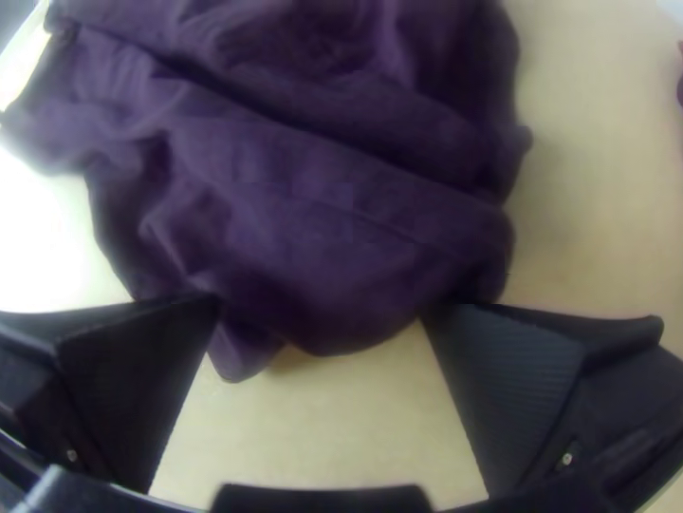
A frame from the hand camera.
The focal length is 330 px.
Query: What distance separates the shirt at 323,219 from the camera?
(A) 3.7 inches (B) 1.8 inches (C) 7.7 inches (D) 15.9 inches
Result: A
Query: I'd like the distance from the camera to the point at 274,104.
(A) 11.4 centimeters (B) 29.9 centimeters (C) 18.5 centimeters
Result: A
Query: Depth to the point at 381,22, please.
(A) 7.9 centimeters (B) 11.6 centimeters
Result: B
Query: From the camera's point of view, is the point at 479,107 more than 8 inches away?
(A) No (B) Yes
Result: A
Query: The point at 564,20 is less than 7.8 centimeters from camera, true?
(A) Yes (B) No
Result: B
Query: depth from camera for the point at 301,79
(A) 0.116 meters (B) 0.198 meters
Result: A
